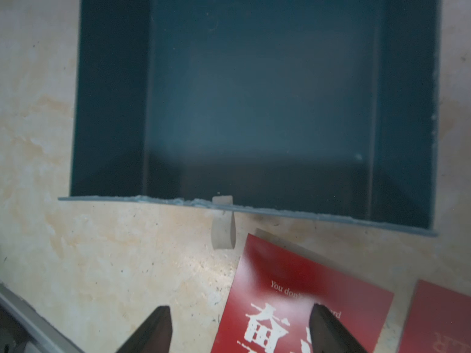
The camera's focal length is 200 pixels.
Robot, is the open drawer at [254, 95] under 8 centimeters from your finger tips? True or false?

False

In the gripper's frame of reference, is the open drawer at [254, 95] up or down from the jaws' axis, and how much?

Up 7.9 centimeters

